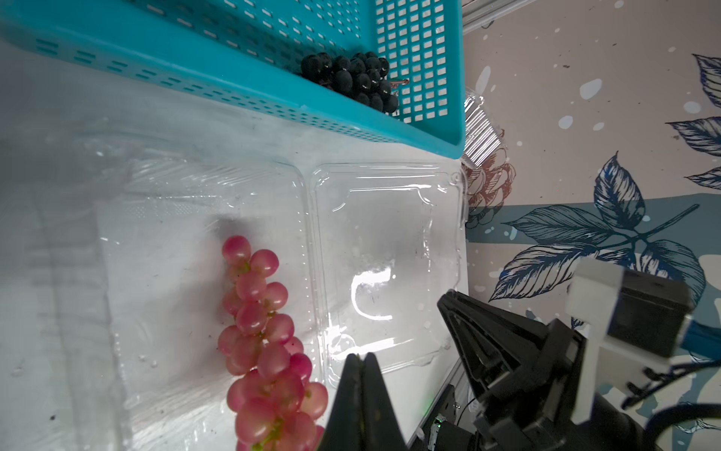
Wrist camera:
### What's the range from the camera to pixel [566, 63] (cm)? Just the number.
49.8

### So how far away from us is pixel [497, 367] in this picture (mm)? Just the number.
199

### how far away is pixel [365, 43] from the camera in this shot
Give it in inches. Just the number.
12.1

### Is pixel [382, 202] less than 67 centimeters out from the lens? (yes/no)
Yes

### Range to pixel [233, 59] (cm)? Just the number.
8.5

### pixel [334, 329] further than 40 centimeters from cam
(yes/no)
No

